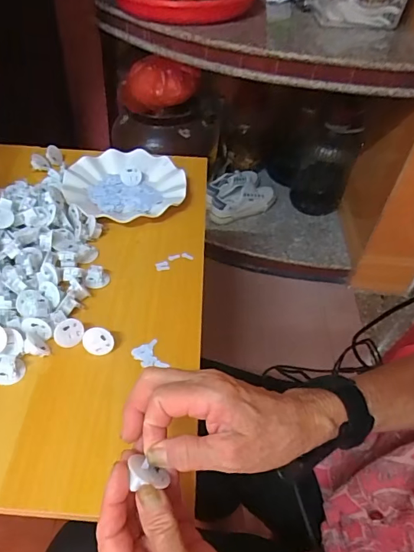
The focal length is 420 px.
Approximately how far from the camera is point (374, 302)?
1.27m

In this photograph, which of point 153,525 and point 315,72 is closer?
point 153,525

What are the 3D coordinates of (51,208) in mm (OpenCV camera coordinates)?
(-210, -89, 564)

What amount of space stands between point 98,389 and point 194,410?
7.07 inches

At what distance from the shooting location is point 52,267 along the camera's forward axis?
0.50 meters

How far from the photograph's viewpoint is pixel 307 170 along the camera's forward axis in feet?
4.75

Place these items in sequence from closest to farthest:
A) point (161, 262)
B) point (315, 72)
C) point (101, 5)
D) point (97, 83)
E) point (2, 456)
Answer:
1. point (2, 456)
2. point (161, 262)
3. point (315, 72)
4. point (101, 5)
5. point (97, 83)

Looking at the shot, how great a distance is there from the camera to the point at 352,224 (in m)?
1.34

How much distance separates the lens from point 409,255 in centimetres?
118.9

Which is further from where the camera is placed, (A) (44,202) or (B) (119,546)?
(A) (44,202)

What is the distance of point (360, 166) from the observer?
3.979ft

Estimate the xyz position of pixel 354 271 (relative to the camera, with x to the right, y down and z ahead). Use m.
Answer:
(0.413, -0.005, 1.247)

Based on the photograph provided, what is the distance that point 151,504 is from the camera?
0.890 ft

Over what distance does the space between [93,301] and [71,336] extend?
6.7cm

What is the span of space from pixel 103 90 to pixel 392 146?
0.90 m

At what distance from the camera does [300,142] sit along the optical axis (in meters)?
1.45

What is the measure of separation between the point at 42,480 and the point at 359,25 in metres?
1.10

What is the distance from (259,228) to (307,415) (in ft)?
3.61

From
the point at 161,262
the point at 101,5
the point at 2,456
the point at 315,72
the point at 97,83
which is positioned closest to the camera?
the point at 2,456

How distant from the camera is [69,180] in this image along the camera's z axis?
65.5cm

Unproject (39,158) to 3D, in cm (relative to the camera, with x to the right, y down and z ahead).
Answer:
(-27.4, -18.8, 69.2)

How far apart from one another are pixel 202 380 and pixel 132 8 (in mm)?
987

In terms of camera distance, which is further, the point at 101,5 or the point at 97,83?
the point at 97,83
